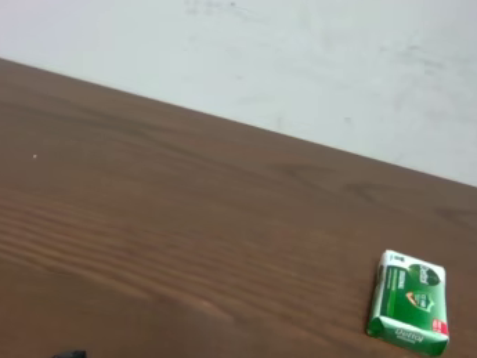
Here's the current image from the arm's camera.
Question: What's the minimum gripper opening that fits around the green packet at (407, 317)? Roughly is fine.
Answer: 56 mm.

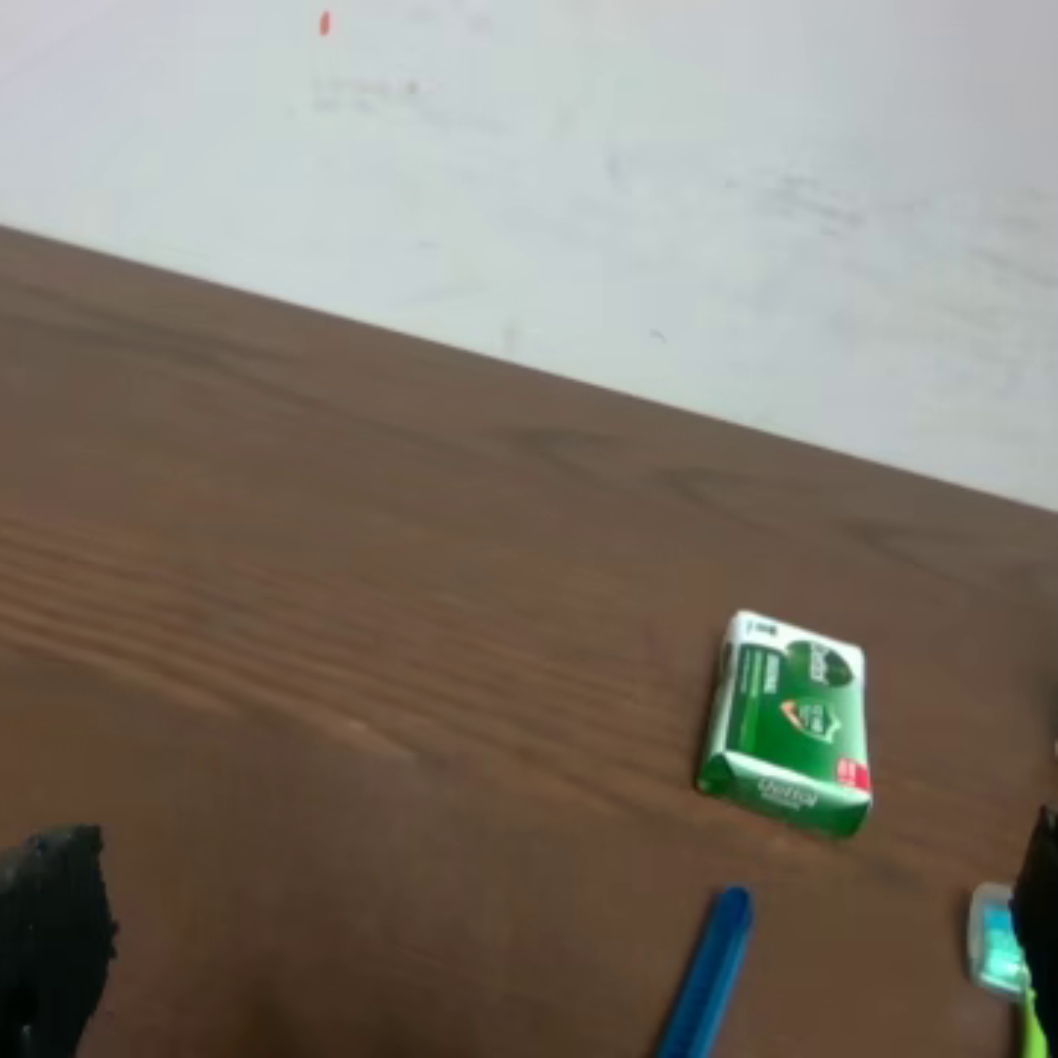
Question: What's the minimum gripper opening that fits around the soap bar at (783, 753)? Roughly is fine.
Answer: 56 mm.

